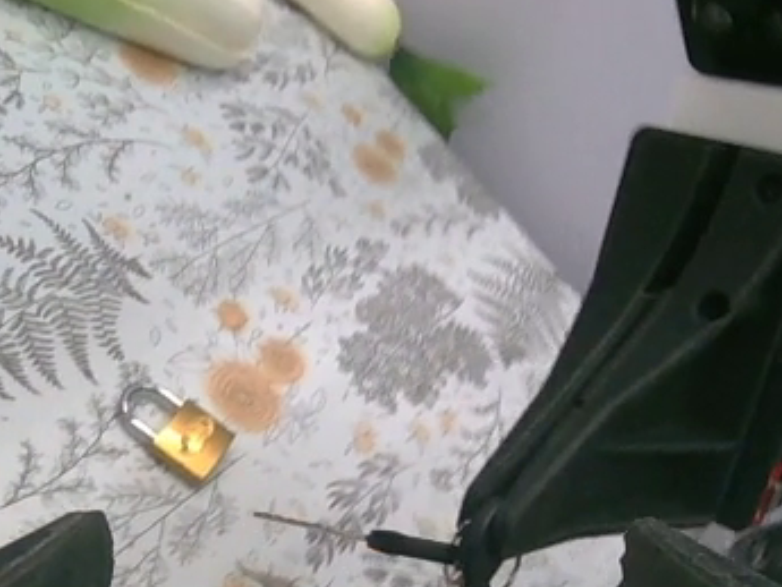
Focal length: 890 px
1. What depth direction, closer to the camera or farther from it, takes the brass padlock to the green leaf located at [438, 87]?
farther
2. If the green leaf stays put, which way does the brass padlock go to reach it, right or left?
right
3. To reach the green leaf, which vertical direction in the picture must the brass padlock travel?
up
